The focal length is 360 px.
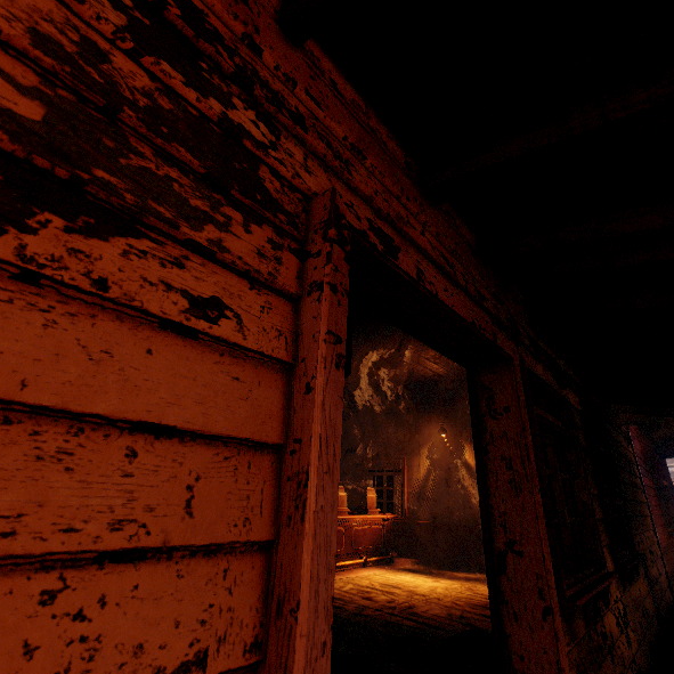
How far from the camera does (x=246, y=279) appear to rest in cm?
100

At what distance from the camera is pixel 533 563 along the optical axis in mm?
1856

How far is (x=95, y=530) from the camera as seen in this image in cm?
62

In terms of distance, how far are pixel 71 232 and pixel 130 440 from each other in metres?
0.41

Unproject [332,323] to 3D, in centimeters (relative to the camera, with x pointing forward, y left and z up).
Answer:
(102, 1, 4)

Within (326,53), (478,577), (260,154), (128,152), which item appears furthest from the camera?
(478,577)

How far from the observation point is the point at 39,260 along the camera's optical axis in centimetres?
65

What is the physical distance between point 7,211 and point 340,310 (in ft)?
2.39

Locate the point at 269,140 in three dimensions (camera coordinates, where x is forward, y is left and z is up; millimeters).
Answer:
(1178, 219, 642)

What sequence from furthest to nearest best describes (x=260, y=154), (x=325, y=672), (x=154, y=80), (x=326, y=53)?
(x=326, y=53) > (x=260, y=154) > (x=154, y=80) > (x=325, y=672)

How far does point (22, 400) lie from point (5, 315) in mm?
144

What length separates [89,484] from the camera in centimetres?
64

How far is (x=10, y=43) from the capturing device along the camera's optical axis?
2.27 ft

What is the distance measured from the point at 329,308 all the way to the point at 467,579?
803cm

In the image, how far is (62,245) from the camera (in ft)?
2.23

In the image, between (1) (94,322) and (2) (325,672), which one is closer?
(1) (94,322)

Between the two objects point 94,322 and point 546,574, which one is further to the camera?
point 546,574

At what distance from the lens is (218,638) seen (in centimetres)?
73

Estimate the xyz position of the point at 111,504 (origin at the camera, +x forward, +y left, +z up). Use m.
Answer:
(0.65, 0.39, -0.29)

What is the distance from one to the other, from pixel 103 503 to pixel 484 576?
8.86m

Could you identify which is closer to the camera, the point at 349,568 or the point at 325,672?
the point at 325,672

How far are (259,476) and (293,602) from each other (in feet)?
0.86

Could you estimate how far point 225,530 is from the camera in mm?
782
